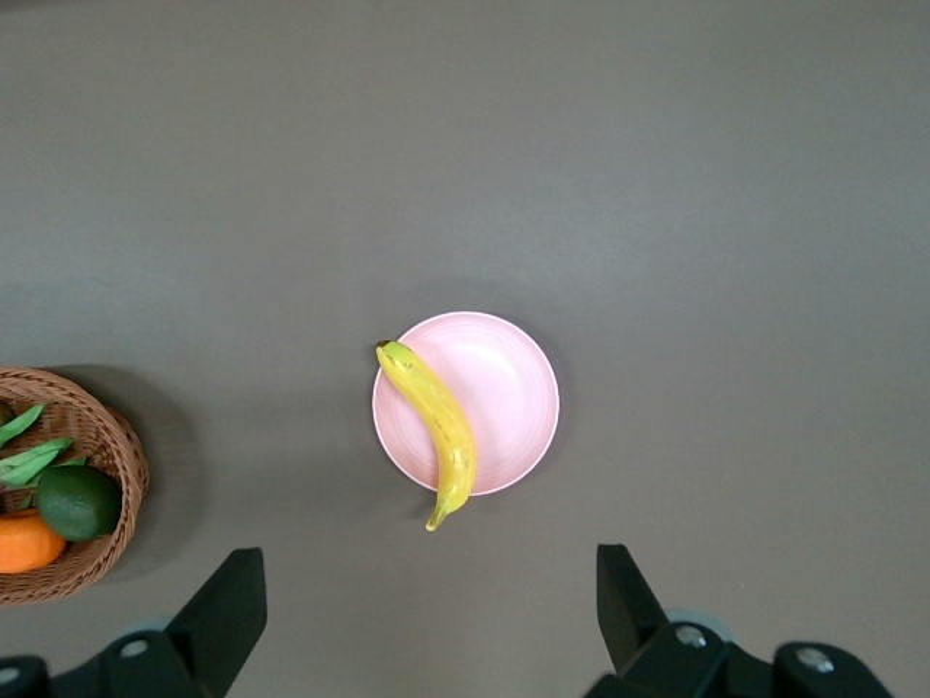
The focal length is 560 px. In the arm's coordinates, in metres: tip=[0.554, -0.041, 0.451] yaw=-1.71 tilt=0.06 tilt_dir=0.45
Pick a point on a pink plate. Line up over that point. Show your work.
Pink plate: pixel (488, 362)
Going straight down, the gripper lands at: (469, 379)
Gap right in the image ≈ 0.022 m
Gap up in the image ≈ 0.018 m
Image right, in the arm's axes = (cos(yaw), sin(yaw)) = (cos(-1.71), sin(-1.71)) = (-0.139, -0.990)
Image up, in the arm's axes = (-sin(yaw), cos(yaw)) = (0.990, -0.139)
Move = gap right * image right + gap up * image up = 0.022 * (-0.139, -0.990) + 0.018 * (0.990, -0.139) = (0.015, -0.024) m
Goal = tip + move = (0.554, -0.041) + (0.015, -0.024) = (0.569, -0.065) m
Length of the move = sqrt(0.015^2 + (-0.024)^2) = 0.028 m
Already lined up (within 0.02 m)? 0.028 >= 0.02, so no
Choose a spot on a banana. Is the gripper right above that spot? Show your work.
Banana: pixel (404, 370)
Going straight down, the gripper lands at: (469, 379)
Gap right in the image ≈ -0.063 m
Gap up in the image ≈ 0.016 m
Image right, in the arm's axes = (cos(yaw), sin(yaw)) = (cos(-1.71), sin(-1.71)) = (-0.139, -0.990)
Image up, in the arm's axes = (-sin(yaw), cos(yaw)) = (0.990, -0.139)
Move = gap right * image right + gap up * image up = -0.063 * (-0.139, -0.990) + 0.016 * (0.990, -0.139) = (0.025, 0.060) m
Goal = tip + move = (0.554, -0.041) + (0.025, 0.060) = (0.579, 0.019) m
Length of the move = sqrt(0.025^2 + 0.060^2) = 0.065 m
Lined up (within 0.02 m)? 0.065 >= 0.02, so no
